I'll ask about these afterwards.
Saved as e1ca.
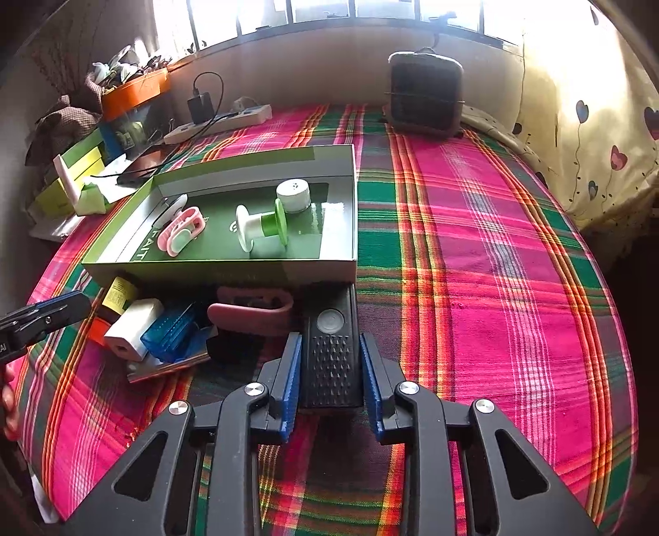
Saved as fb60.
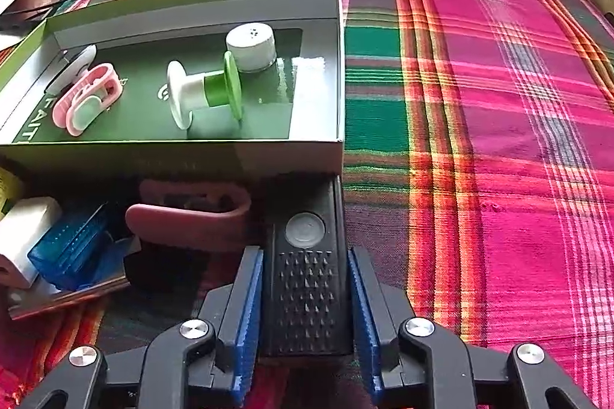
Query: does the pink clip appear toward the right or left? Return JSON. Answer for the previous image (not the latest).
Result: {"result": "left"}
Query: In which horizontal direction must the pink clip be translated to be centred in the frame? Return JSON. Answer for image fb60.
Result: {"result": "right"}
